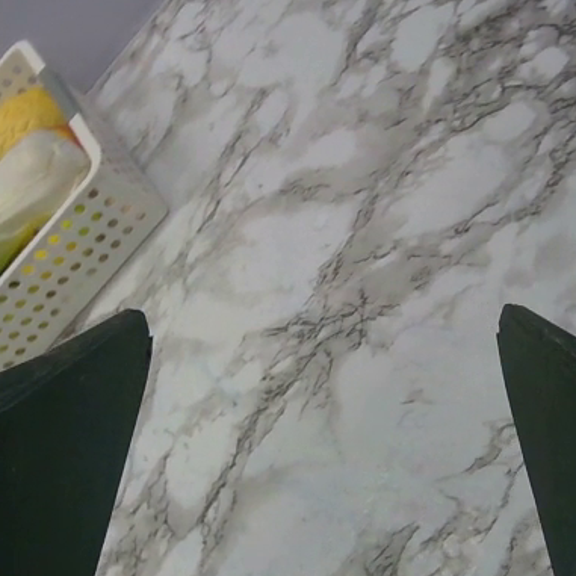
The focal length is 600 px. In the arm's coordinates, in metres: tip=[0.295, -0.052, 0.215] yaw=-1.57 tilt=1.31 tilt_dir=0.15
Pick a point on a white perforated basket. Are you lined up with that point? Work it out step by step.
White perforated basket: pixel (111, 212)
Spot straight below the gripper: (513, 412)
Gap right in the picture ≈ -0.264 m
Gap up in the picture ≈ 0.154 m
Picture right, in the arm's axes = (cos(yaw), sin(yaw)) = (cos(-1.57), sin(-1.57)) = (0.001, -1.000)
Picture up, in the arm's axes = (-sin(yaw), cos(yaw)) = (1.000, 0.001)
Move = gap right * picture right + gap up * picture up = -0.264 * (0.001, -1.000) + 0.154 * (1.000, 0.001) = (0.154, 0.264) m
Goal = tip + move = (0.295, -0.052) + (0.154, 0.264) = (0.449, 0.212) m
Distance to move = sqrt(0.154^2 + 0.264^2) = 0.306 m
Lined up (within 0.02 m)? 0.306 >= 0.02, so no
